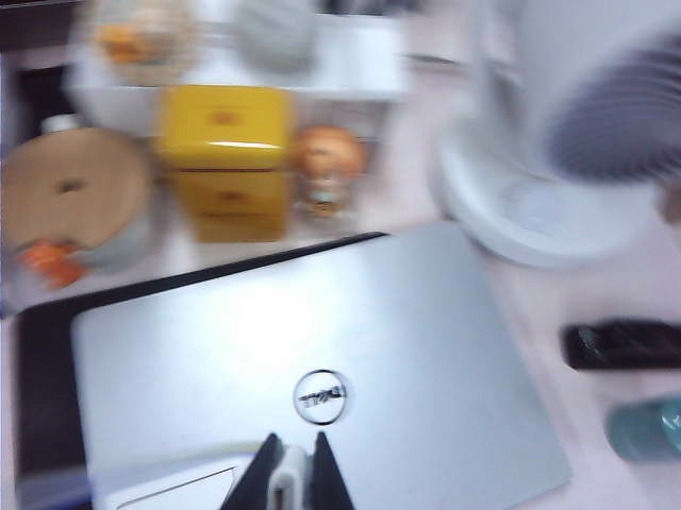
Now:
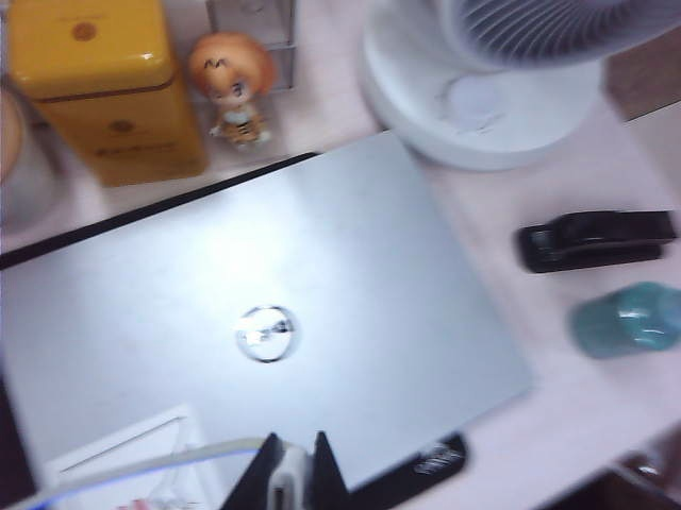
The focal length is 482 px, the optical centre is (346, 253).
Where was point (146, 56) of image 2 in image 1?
[268, 146]
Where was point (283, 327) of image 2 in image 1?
[337, 393]
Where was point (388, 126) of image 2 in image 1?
[454, 218]
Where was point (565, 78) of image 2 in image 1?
[620, 192]
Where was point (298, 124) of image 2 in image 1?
[370, 205]
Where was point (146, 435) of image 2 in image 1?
[206, 478]
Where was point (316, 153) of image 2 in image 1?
[384, 233]
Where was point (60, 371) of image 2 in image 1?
[137, 406]
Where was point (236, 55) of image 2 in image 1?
[334, 147]
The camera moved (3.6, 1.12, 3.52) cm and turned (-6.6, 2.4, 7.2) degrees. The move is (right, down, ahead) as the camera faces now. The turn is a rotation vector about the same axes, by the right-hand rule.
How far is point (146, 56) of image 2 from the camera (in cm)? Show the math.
Same point in image 1: (268, 146)
Lens distortion: small
With the camera's turn undone = (268, 146) rotated by (6.6, -2.4, -7.2) degrees = (227, 97)
Disparity in x = 227 − 146 = 81 px
Pixels from centre = 227 − 346 = -119 px
Depth = (focal length × move right − pixels from centre × move ahead) / disparity = (482 × 3.6 − (-119) × 3.52) / 81 = (1735.2 − (-418.88)) / 81 = 2154.08 / 81 = 26.6 cm
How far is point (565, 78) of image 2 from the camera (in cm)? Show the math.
Same point in image 1: (620, 192)
Lens distortion: small
With the camera's turn undone = (620, 192) rotated by (6.6, -2.4, -7.2) degrees = (587, 104)
Disparity in y = 104 − 78 = 26 px
Pixels from centre = 104 − 253 = -149 px
Depth = (focal length × move down − pixels from centre × move ahead) / disparity = (482 × 1.12 − (-149) × 3.52) / 26 = (539.84 − (-524.48)) / 26 = 1064.32 / 26 = 40.9 cm
